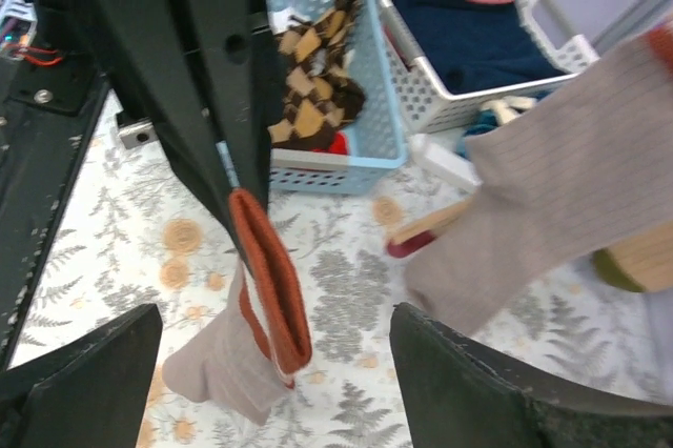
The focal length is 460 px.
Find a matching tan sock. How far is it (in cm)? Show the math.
Pixel: (597, 167)
Opposite edges: (528, 112), (602, 246)
Span in pixels = √((602 − 528)² + (246 − 112)²) = 153 px
True span ≈ 7.8 cm
Distance = focal length × true span / span in pixels = 460 × 7.8 / 153 = 23.5 cm
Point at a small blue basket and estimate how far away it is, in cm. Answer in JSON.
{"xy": [315, 172], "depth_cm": 46.7}
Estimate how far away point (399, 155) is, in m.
0.461
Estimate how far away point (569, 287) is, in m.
0.564
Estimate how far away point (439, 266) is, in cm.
33.8
